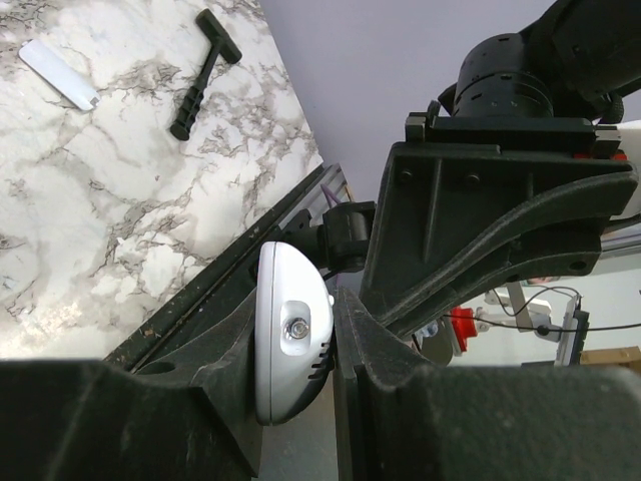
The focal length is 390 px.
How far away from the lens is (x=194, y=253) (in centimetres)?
42.3

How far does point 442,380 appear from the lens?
0.108 ft

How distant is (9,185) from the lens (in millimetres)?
278

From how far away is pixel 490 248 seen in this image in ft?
0.53

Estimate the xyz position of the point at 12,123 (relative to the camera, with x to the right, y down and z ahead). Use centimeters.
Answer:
(-23.1, -9.0, 28.8)

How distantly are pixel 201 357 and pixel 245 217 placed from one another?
0.45m

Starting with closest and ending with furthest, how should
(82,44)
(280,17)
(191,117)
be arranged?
1. (82,44)
2. (191,117)
3. (280,17)

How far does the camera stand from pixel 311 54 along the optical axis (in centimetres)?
72.1

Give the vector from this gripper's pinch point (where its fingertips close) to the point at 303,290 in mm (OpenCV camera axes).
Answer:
(2, -8, -53)

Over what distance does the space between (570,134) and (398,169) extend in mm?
73

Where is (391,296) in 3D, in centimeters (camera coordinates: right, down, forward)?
(2.7, 2.0, 15.8)

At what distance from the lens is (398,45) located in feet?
2.21

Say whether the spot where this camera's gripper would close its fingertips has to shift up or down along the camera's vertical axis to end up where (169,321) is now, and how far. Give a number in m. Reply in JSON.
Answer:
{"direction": "down", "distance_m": 0.054}

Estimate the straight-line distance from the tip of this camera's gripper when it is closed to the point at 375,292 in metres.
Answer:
0.03

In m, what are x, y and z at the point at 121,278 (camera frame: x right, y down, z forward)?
(-0.176, 0.029, 0.341)

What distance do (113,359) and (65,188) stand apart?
0.14m

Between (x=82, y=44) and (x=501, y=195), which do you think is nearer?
(x=501, y=195)

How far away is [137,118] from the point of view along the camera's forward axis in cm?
39.2

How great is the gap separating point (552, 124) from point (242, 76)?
51.0cm

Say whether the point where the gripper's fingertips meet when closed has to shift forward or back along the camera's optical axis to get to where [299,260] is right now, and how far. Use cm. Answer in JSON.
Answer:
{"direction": "back", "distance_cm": 4.9}

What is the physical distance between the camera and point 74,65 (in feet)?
1.12

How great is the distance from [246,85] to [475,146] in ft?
1.62

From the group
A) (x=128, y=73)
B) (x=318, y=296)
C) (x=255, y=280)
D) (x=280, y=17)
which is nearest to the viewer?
(x=318, y=296)

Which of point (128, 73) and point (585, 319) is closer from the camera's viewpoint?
point (128, 73)

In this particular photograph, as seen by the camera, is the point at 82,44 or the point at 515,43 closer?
the point at 515,43

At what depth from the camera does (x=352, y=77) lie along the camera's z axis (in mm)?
720

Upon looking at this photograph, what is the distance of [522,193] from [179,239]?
33.7cm
